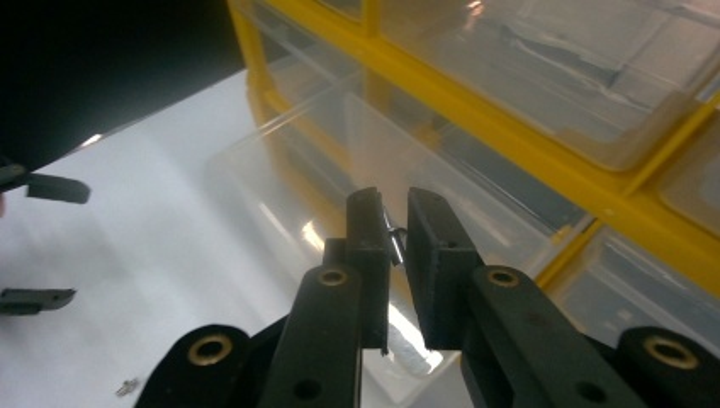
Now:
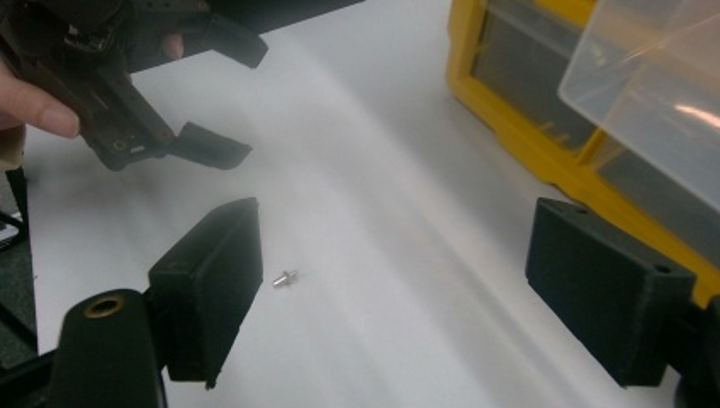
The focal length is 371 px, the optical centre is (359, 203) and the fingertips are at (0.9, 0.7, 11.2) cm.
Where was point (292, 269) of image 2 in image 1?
[132, 378]
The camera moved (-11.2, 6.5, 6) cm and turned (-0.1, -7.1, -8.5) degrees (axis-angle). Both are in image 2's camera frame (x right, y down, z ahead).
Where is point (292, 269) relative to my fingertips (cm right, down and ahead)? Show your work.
In image 1: (132, 378)
Lens distortion: small
With the camera's turn undone = (132, 378) rotated by (0.1, 7.1, 8.5) degrees = (170, 336)
Parallax in x = 170 - 292 = -122 px
Pixels from centre = 170 - 359 = -189 px
Depth = (focal length * move right - pixels from centre * move ahead) / parallax = (371 * (-11.2) - (-189) * 6) / (-122) = (-4155.2 - (-1134)) / (-122) = -3021.2 / (-122) = 24.8 cm
Right of the camera = (x - centre x) * depth / focal length = (292 - 359) * 24.8 / 371 = -4.5 cm
Down from the camera = (y - centre y) * depth / focal length = (269 - 203) * 24.8 / 371 = 4.4 cm
Offset = (right, down, depth) - fingertips = (-4.5, 4.4, 24.8) - (0.9, 0.7, 11.2) = (-5.4, 3.7, 13.6) cm
Is that point where the fingertips would close? no
